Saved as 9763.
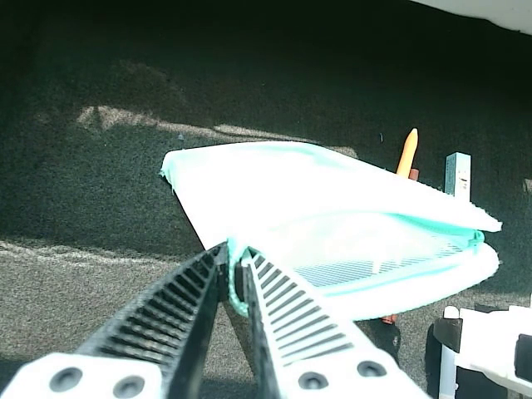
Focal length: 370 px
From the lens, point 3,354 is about 0.247 metres away.
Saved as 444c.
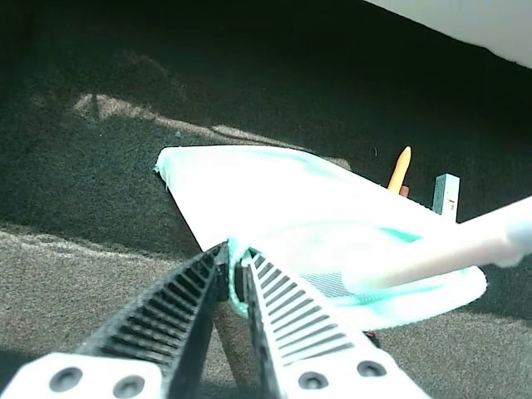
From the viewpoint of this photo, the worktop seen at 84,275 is 0.258 metres away.
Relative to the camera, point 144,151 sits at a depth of 0.272 metres.
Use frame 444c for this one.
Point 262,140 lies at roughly 0.288 metres from the camera.
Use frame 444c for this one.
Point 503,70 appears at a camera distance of 0.330 metres.
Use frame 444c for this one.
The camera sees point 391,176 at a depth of 0.302 metres.
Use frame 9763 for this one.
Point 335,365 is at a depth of 0.079 metres.
